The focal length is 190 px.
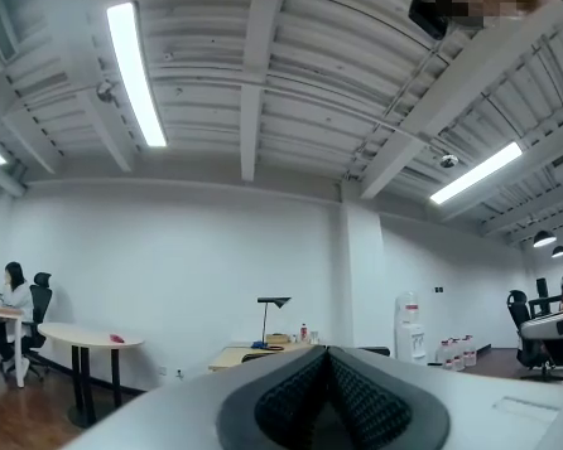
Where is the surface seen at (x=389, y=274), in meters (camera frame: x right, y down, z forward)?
(1.592, 0.719, 2.454)

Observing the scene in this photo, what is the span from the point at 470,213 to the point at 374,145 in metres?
3.267

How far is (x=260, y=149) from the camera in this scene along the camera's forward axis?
8.145 ft

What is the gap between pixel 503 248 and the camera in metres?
3.195

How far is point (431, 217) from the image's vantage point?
9.768ft

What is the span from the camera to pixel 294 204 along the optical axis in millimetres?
2673

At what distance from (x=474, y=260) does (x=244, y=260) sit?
4716 mm

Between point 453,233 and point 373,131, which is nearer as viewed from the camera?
point 373,131

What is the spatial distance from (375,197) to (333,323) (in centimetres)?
200.2

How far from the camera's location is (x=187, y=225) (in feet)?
7.725

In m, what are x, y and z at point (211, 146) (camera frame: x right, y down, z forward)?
(-0.937, -1.030, 2.483)

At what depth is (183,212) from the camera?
2.411m

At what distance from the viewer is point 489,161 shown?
4.215ft

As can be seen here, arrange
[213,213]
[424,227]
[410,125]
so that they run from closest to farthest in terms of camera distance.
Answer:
1. [410,125]
2. [213,213]
3. [424,227]

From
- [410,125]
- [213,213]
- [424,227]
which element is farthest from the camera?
[424,227]

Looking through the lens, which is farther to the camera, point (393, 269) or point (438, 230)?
point (438, 230)

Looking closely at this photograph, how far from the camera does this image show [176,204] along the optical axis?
2.436 m

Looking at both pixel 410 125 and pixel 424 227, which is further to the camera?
pixel 424 227

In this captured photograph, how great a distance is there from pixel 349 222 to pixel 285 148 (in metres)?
1.277

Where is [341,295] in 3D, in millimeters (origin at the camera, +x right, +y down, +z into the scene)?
(755, 914, 2247)

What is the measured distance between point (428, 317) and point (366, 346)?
1.473 m

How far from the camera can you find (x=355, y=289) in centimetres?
203.8

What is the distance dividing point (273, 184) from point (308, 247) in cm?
98.9
